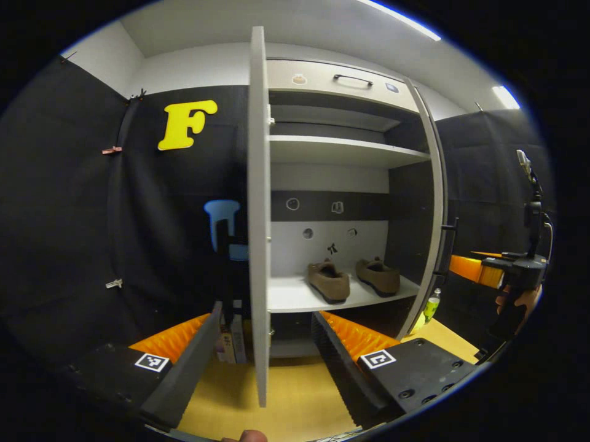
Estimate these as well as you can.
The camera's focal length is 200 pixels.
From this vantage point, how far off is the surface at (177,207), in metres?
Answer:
about 0.790 metres
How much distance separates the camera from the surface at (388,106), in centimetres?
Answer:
about 45.5 centimetres
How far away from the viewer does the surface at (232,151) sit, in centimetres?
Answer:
about 83.5 centimetres
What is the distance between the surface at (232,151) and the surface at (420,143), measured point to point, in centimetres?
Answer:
about 78.5 centimetres
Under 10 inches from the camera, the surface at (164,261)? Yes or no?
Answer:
no
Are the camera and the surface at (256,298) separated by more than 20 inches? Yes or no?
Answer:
no
